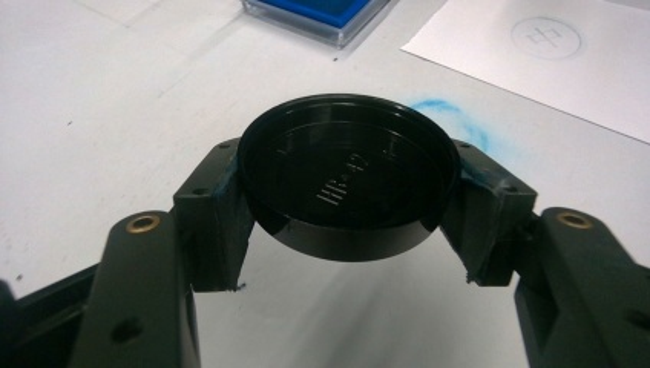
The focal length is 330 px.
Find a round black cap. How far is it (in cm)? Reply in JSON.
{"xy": [347, 177], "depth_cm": 9.2}
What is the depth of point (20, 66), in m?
0.234
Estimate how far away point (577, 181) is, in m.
0.153
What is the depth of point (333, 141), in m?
0.096
